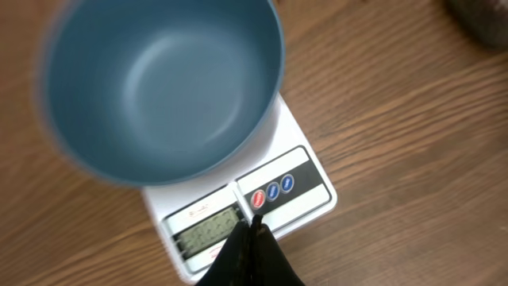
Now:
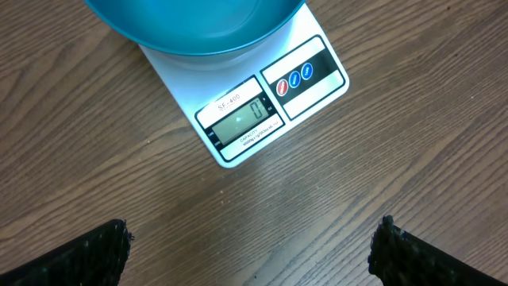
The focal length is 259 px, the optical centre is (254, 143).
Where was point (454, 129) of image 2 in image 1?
[480, 267]
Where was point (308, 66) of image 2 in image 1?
[289, 178]
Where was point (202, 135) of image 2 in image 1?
[169, 241]
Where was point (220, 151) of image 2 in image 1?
[185, 261]
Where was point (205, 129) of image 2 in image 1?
[173, 234]
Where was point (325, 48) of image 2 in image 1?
[309, 159]
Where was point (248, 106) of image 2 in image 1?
[220, 216]
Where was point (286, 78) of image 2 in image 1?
[263, 189]
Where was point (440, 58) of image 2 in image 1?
[456, 175]
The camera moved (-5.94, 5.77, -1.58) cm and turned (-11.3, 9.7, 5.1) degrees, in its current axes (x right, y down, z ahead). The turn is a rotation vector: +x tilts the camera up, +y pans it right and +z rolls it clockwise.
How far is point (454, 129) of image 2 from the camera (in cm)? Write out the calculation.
In image 1: (480, 267)
Lens distortion: small
With the camera's turn undone = (480, 267) rotated by (11.3, -9.7, -5.1) degrees = (408, 184)
Parallax in y = 184 − 129 = 55 px
Pixels from centre = 184 − 143 = 41 px
Depth = (focal length × move down − pixels from centre × move ahead) ÷ parallax = (259 × 5.77 − 41 × (-1.58)) ÷ 55 = (1494.43 − (-64.78)) ÷ 55 = 1559.21 ÷ 55 = 28.3 cm
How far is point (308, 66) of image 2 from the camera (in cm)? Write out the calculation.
In image 1: (289, 178)
Lens distortion: small
With the camera's turn undone = (289, 178) rotated by (11.3, -9.7, -5.1) degrees = (245, 125)
Parallax in x = 245 − 308 = -63 px
Pixels from centre = 245 − 254 = -9 px
Depth = (focal length × move right − pixels from centre × move ahead) ÷ parallax = (259 × (-5.94) − (-9) × (-1.58)) ÷ (-63) = (-1538.46 − 14.22) ÷ (-63) = -1552.68 ÷ (-63) = 24.6 cm
